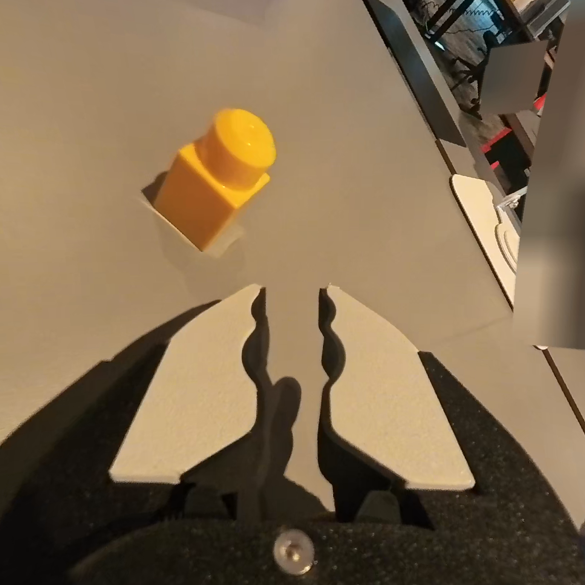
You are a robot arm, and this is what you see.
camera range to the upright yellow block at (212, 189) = 14 cm
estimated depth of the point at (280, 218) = 21 cm
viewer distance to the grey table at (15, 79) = 15 cm
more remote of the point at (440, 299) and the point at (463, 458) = the point at (440, 299)
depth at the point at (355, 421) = 7 cm
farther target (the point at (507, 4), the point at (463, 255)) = the point at (507, 4)
